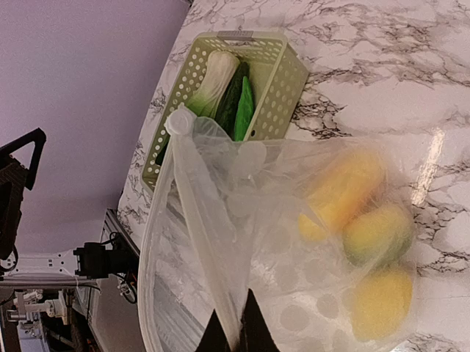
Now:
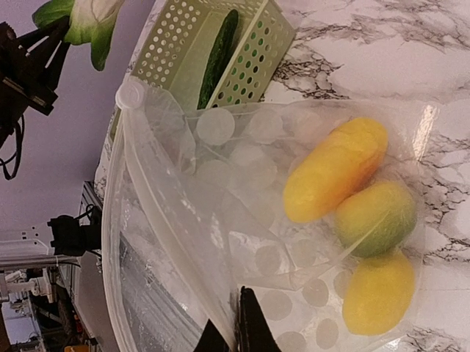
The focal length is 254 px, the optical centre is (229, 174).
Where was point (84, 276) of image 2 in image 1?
[103, 300]
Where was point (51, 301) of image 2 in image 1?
[65, 323]
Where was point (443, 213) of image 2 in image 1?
[435, 230]
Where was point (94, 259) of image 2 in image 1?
[115, 282]
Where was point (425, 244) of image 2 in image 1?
[420, 258]
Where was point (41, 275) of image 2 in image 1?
[57, 297]
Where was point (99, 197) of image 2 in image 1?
[122, 224]
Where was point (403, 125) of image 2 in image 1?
[398, 156]
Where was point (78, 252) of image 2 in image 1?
[102, 275]
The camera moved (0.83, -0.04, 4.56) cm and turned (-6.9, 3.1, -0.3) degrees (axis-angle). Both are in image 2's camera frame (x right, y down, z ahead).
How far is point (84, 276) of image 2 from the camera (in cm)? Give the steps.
Same point in image 1: (103, 300)
Lens distortion: too large to triangulate
Depth ≈ 70.2 cm
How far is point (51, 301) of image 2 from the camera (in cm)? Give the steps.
Same point in image 1: (65, 323)
Lens distortion: too large to triangulate
Depth ≈ 107.2 cm
